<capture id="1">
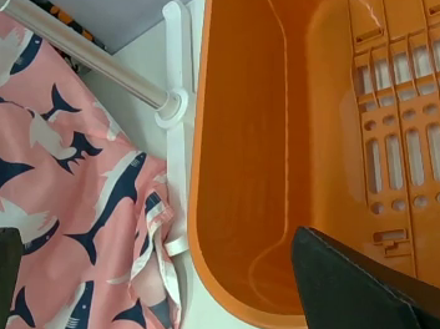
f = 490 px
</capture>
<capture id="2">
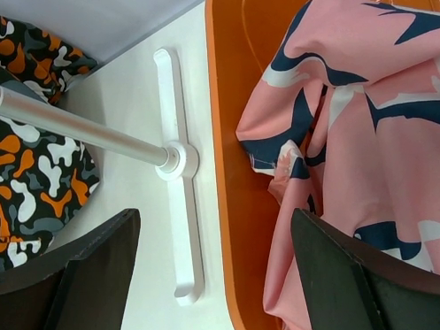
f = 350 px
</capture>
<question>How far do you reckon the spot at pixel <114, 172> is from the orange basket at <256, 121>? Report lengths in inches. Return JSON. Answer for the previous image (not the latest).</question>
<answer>{"result_in": 9}</answer>
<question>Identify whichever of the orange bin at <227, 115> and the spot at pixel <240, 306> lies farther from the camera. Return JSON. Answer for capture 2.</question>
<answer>{"result": "orange bin at <227, 115>"}</answer>
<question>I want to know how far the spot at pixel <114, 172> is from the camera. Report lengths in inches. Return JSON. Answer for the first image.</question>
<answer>{"result_in": 22}</answer>
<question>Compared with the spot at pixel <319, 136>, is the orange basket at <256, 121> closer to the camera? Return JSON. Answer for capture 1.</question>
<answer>{"result": true}</answer>
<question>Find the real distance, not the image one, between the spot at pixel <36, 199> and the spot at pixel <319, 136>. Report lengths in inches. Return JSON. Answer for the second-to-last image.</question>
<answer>{"result_in": 12}</answer>
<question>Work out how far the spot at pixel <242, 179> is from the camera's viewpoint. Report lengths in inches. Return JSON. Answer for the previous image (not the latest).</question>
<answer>{"result_in": 14}</answer>
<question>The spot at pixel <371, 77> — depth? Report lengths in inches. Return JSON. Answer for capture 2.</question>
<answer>{"result_in": 7}</answer>
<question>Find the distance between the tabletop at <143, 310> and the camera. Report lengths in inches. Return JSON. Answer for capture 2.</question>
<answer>{"result_in": 19}</answer>
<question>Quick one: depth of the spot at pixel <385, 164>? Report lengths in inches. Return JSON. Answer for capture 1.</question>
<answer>{"result_in": 17}</answer>
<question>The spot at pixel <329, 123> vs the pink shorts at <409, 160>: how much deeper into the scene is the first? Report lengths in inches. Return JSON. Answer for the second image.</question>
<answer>{"result_in": 2}</answer>
